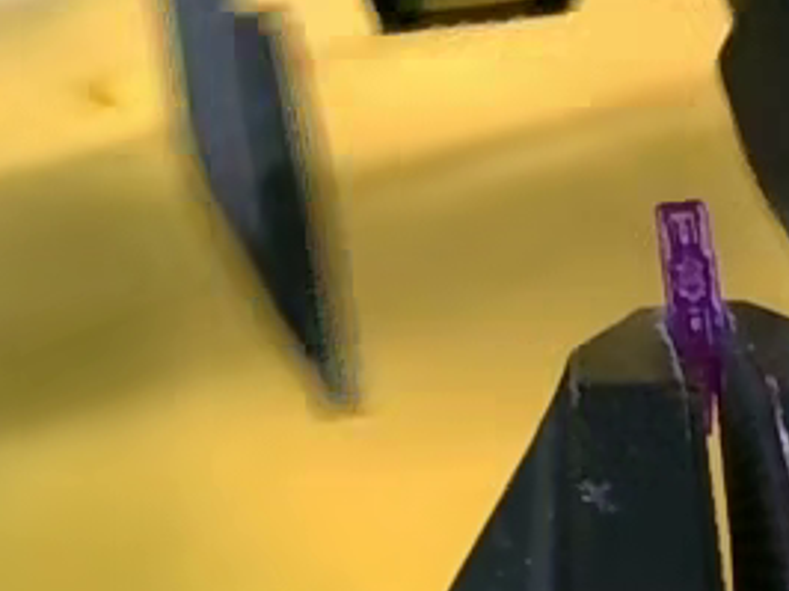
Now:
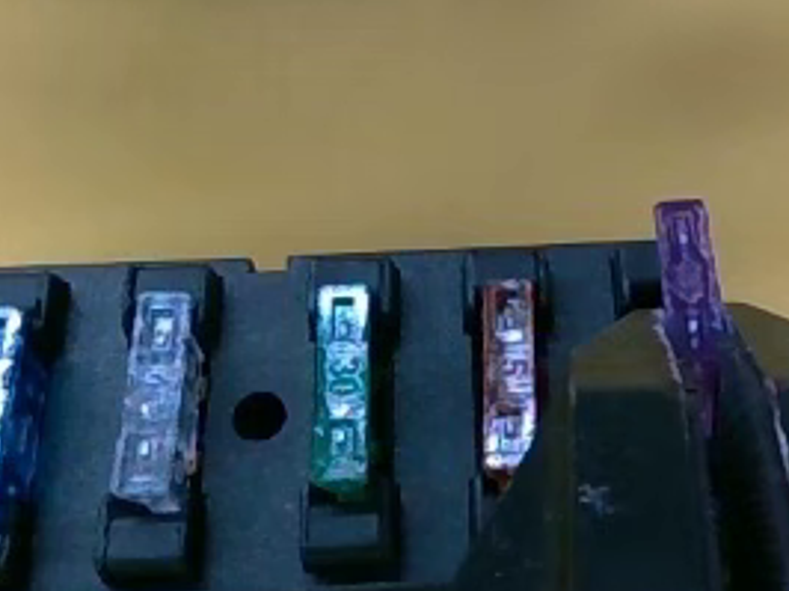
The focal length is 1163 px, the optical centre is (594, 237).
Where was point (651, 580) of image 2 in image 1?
on the gripper
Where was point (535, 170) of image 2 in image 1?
out of view
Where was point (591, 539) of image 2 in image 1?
on the gripper
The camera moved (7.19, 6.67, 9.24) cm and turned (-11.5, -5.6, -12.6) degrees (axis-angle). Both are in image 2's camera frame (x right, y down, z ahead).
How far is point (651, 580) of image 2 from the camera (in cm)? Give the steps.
Same point in image 1: it moves with the camera, so can't triangulate
Estimated depth ≈ 6.3 cm
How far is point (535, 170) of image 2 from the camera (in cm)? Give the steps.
Same point in image 1: out of view, so can't triangulate
Estimated depth ≈ 15.5 cm
